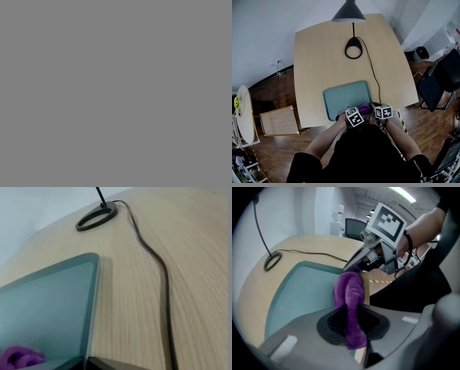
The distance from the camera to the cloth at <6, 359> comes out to 0.076 metres.
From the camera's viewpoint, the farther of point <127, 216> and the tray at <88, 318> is point <127, 216>.
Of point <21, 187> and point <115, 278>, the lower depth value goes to point <115, 278>.
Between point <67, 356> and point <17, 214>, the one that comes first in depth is point <67, 356>.
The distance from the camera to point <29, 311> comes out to 0.174 metres.
